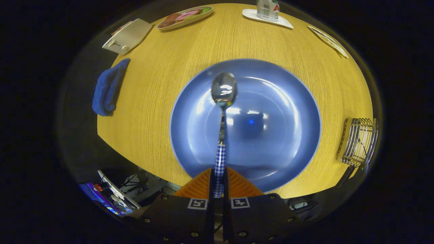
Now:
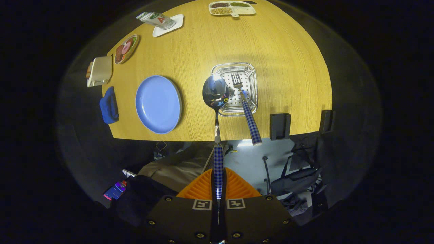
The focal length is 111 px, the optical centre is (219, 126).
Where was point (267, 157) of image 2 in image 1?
hidden
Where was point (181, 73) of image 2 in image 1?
hidden
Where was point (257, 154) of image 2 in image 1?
hidden
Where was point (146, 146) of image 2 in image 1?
hidden
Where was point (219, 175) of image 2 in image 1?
on the gripper
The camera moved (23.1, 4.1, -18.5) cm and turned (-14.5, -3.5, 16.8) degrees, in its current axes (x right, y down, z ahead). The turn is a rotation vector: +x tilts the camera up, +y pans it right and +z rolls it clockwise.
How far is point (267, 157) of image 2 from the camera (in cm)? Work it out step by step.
Same point in image 1: hidden, so can't triangulate
Depth ~ 106.1 cm
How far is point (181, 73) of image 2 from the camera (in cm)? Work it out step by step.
Same point in image 1: hidden, so can't triangulate
Depth ~ 27.8 cm
